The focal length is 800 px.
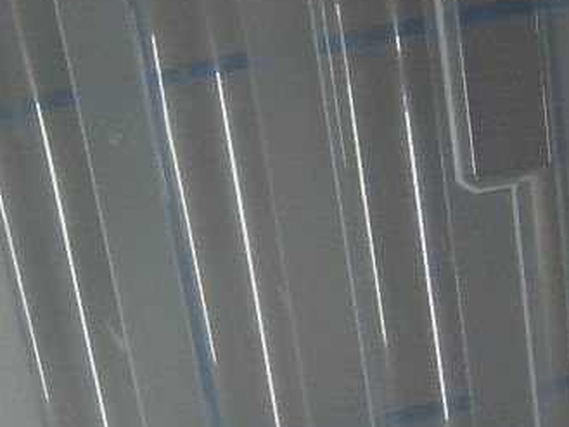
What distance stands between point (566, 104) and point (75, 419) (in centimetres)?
35.4

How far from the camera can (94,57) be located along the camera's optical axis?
44.5cm

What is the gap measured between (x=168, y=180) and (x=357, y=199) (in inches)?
4.48

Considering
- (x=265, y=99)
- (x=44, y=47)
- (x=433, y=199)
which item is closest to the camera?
(x=44, y=47)

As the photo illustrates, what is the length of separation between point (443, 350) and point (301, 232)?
12.0cm

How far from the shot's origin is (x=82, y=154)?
458mm

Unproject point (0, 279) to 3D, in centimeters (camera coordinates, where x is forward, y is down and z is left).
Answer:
(46.8, 4.0, 16.9)

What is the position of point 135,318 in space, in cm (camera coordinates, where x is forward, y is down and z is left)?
(48.8, 6.4, 9.0)

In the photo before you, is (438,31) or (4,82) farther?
(438,31)

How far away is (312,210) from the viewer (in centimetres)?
48.9

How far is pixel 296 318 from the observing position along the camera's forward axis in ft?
1.654

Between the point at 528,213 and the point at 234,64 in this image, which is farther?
the point at 528,213

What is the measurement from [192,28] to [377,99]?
116mm

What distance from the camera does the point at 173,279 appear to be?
48.5 cm

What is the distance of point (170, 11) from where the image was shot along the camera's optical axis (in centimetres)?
44.6

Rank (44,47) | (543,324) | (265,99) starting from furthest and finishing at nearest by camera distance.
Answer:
(543,324) > (265,99) > (44,47)

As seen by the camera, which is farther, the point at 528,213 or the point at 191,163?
the point at 528,213

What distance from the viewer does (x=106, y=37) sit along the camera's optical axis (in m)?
0.443

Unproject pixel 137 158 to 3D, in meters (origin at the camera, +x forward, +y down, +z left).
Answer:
(0.463, -0.032, 0.086)

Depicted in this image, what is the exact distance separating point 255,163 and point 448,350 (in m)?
0.173

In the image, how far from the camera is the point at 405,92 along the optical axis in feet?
1.574

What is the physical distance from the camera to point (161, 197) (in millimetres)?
472
